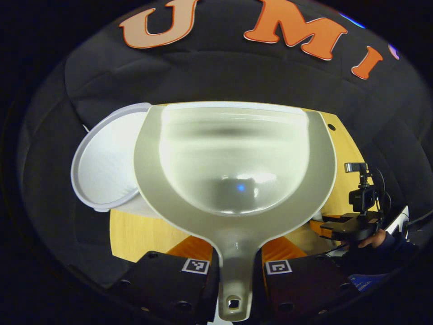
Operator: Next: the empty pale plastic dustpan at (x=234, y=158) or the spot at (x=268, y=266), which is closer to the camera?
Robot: The spot at (x=268, y=266), I think.
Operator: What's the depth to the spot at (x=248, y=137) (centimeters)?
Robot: Somewhere near 14.4 cm.
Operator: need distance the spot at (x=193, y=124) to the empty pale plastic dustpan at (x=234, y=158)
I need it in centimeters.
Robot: The distance is about 5.9 cm.
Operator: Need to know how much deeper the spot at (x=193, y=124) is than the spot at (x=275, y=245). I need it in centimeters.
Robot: 6.3 cm farther.
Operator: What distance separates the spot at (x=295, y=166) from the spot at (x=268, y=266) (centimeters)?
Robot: Around 11.4 cm, point to point.
